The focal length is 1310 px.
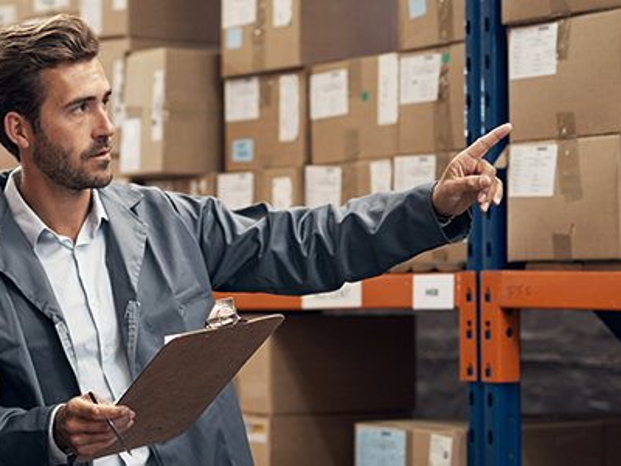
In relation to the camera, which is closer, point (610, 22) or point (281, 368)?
point (610, 22)

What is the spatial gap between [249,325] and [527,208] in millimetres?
1105

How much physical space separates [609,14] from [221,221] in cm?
88

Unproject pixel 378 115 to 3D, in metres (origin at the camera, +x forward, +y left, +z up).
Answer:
(3.19, -0.17, 0.29)

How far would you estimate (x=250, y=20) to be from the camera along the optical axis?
3523 mm

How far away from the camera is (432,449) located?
120 inches

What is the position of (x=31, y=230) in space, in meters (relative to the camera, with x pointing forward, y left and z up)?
(2.13, 0.45, 0.00)

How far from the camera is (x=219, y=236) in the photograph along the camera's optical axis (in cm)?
232

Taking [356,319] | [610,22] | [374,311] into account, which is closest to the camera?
[610,22]

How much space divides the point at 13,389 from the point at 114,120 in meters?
1.91

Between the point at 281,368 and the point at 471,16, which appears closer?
the point at 471,16

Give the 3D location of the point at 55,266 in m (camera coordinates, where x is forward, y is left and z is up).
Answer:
(2.14, 0.41, -0.05)

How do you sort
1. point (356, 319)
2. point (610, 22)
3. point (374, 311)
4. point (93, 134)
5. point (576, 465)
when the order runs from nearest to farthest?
point (93, 134), point (610, 22), point (576, 465), point (356, 319), point (374, 311)

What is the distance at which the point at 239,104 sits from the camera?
3.61m

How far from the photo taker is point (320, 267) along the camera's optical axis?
231 cm

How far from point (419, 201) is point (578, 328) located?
292 centimetres

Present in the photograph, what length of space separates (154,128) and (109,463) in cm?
175

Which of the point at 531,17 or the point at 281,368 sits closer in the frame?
the point at 531,17

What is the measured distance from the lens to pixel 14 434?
6.22 ft

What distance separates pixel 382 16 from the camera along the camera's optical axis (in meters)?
3.67

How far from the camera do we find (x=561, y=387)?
5023 mm

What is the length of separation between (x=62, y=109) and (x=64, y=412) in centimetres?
53

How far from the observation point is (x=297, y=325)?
11.4ft
